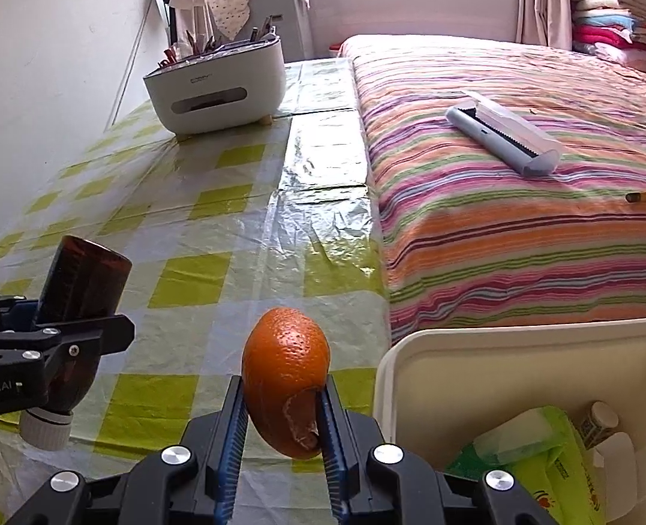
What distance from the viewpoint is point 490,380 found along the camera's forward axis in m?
0.193

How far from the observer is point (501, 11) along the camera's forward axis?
2.028m

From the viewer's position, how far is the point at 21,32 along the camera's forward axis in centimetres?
58.0

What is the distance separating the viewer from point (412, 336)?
185 millimetres

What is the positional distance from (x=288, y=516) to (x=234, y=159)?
0.389 m

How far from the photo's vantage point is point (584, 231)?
27.2 cm

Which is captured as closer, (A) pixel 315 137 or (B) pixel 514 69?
(A) pixel 315 137

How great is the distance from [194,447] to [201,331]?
5.90 inches

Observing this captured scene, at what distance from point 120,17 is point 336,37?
1.674 metres

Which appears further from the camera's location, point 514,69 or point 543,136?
point 514,69

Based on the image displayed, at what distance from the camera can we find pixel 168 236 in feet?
1.025

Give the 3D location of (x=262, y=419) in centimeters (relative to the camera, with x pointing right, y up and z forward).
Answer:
(-1.7, -4.5, 9.8)

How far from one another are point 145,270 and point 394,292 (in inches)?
7.93

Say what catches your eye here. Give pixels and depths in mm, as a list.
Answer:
- grey roller (501, 140): 343 mm
- striped bed (552, 221): 278 mm

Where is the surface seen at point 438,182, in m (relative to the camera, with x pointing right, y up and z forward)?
(0.109, 0.076, 0.331)

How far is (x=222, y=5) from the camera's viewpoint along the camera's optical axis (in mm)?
1623

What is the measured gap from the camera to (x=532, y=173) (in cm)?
31.8

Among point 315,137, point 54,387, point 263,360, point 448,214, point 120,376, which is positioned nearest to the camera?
point 263,360
